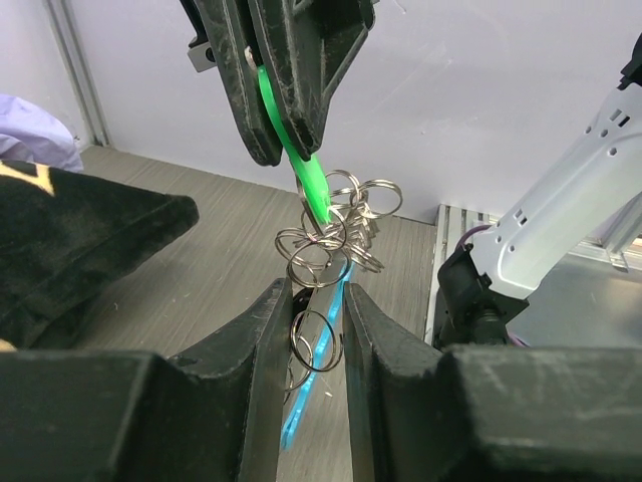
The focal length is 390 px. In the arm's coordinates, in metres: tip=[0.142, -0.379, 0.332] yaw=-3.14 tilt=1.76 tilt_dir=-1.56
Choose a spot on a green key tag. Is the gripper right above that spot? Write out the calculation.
Green key tag: at (308, 171)
Going straight down, the gripper lands at: (315, 287)
Gap right in the picture ~ -0.005 m
Gap up in the picture ~ -0.012 m, after correcting for the viewing angle (in raw pixels, the point is above the landing spot)
Picture right, in the arm's axes = (cos(yaw), sin(yaw)) = (cos(-3.14), sin(-3.14)) = (-1.000, -0.002)
Picture up, in the arm's axes = (-sin(yaw), cos(yaw)) = (0.002, -1.000)
Move = gap right * picture right + gap up * picture up = -0.005 * (-1.000, -0.002) + (-0.012) * (0.002, -1.000) = (0.005, 0.012) m
Target = tip + move = (0.142, -0.379) + (0.005, 0.012) = (0.147, -0.367) m
Distance to move = sqrt(0.005**2 + 0.012**2) = 0.013 m
Lined up (within 0.02 m)? 0.013 < 0.02, so yes
